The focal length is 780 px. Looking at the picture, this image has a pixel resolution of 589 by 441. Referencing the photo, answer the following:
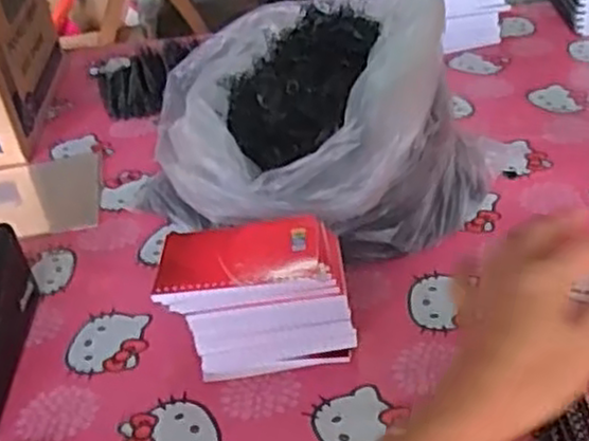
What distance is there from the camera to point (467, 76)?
113.7 cm

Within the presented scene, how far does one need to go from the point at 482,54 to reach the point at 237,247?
2.246ft

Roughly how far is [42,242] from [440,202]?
44.7cm

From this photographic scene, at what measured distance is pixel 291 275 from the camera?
63.0cm

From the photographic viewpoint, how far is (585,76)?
1108 mm

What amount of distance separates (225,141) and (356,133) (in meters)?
0.139

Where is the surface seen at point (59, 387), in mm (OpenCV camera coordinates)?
(-208, 149, 700)

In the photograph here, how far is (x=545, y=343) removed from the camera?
0.369 m

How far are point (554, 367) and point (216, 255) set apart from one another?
1.122ft

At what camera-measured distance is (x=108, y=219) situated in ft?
3.014

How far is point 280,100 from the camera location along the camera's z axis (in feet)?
2.521

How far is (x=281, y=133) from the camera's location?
76.4 centimetres

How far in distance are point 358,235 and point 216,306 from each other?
19.5 cm

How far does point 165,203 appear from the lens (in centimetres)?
88.8

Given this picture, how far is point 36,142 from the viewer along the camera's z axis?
1081 millimetres

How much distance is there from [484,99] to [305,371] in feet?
1.788

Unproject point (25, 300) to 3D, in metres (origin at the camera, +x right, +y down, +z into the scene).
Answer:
(-0.259, 0.079, 0.771)

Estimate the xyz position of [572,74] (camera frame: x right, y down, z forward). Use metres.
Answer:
(0.405, -0.212, 1.116)
